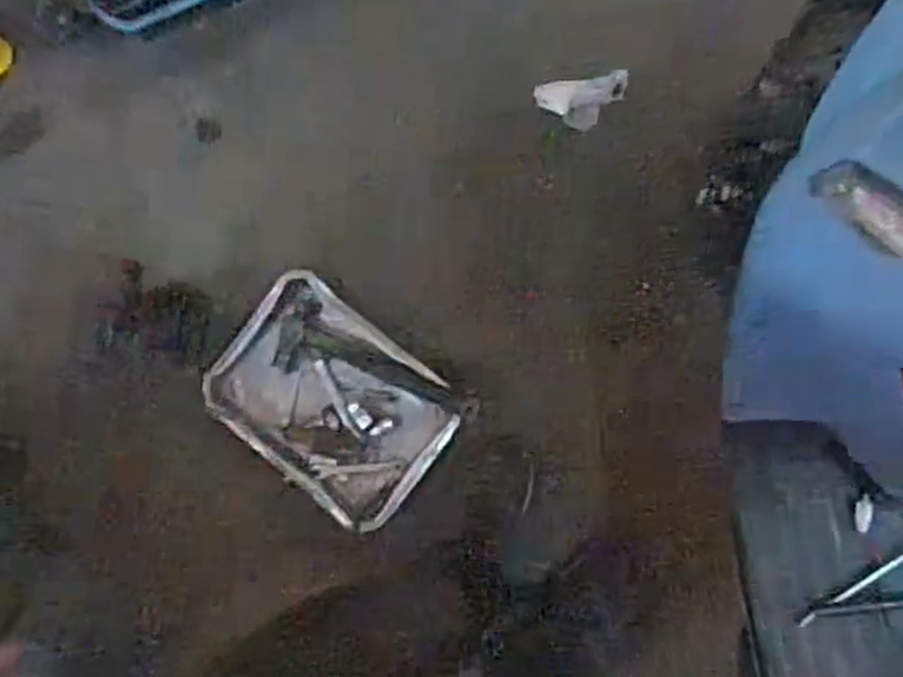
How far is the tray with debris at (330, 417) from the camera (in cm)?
125.6
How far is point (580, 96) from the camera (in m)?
1.219
